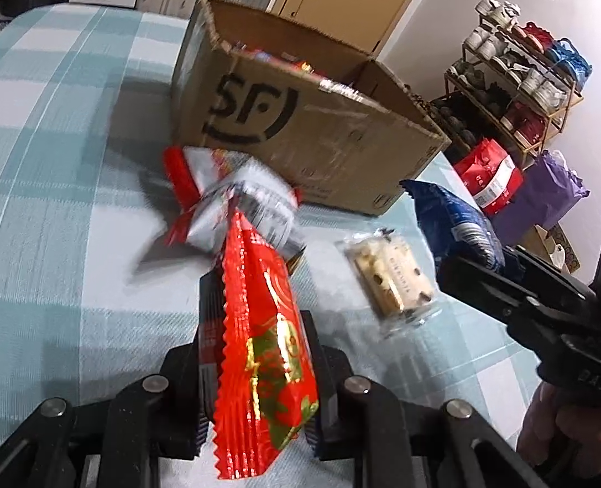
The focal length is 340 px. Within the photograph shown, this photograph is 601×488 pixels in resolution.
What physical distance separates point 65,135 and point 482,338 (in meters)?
0.48

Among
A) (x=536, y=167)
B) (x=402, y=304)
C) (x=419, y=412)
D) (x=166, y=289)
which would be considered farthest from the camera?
(x=536, y=167)

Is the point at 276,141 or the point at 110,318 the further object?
the point at 276,141

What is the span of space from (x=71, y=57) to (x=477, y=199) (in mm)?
1365

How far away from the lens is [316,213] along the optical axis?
32.8cm

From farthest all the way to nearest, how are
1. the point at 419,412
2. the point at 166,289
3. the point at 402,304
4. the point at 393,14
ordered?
1. the point at 393,14
2. the point at 402,304
3. the point at 166,289
4. the point at 419,412

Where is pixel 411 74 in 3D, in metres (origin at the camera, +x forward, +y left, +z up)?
(2.642, -1.016, 1.460)

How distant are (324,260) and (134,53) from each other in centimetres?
36.8

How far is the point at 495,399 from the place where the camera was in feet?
0.98

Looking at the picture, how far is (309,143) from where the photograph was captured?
0.26 meters

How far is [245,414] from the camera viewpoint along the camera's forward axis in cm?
6.8

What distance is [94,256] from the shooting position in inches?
7.68

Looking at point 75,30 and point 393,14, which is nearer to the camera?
point 75,30

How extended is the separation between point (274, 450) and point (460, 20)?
305.1cm

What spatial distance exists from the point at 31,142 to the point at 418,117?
1.229 ft

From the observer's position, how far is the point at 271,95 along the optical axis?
216 millimetres

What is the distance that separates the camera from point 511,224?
5.309ft

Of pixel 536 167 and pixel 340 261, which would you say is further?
pixel 536 167

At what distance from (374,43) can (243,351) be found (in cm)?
336.5

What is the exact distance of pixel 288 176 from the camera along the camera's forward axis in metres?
0.28

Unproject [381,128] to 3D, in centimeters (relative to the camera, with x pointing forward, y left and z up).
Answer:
(26.2, -6.8, 9.2)

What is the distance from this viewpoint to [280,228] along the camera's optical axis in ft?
0.71

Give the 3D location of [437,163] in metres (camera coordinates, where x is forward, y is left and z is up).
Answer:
(0.598, -0.261, 0.147)
